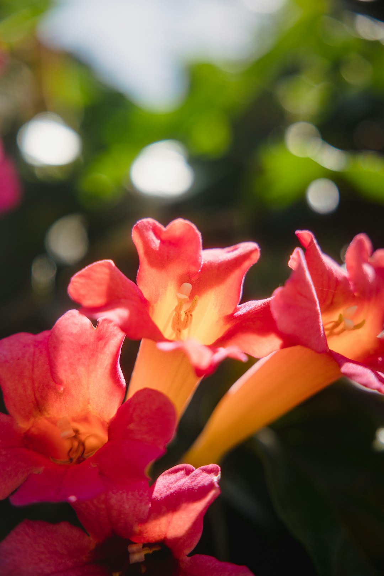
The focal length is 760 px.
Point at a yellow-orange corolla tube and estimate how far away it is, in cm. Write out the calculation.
Position in the image: (262, 399)
Edge pixels: (182, 460), (326, 354)
Size in the image = √((326 - 182)² + (460 - 354)²) = 179 px
True size ≈ 4.5 cm
Distance = focal length × true size / size in the image = 760 × 4.5 / 179 = 19.1 cm
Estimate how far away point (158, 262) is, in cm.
17.6
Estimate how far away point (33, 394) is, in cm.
17.3
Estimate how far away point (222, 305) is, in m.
0.181
